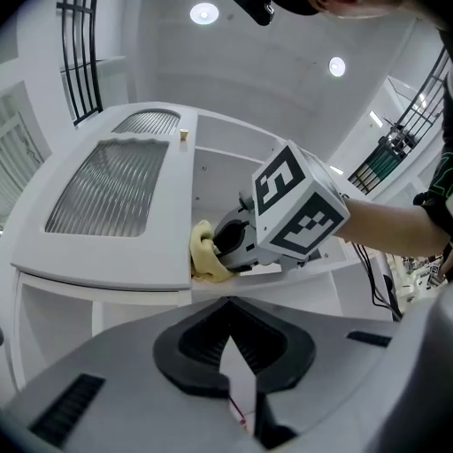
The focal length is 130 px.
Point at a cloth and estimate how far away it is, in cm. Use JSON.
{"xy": [203, 257], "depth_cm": 15.5}
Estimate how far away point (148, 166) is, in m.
0.22
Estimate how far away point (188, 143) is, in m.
0.28
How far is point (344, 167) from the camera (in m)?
3.17
